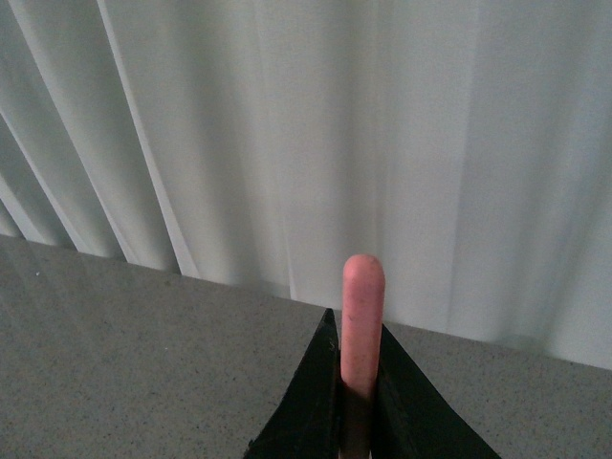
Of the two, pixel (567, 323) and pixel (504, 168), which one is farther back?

pixel (567, 323)

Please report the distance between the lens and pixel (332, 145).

41.3 centimetres

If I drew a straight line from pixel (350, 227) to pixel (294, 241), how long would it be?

7.7 centimetres

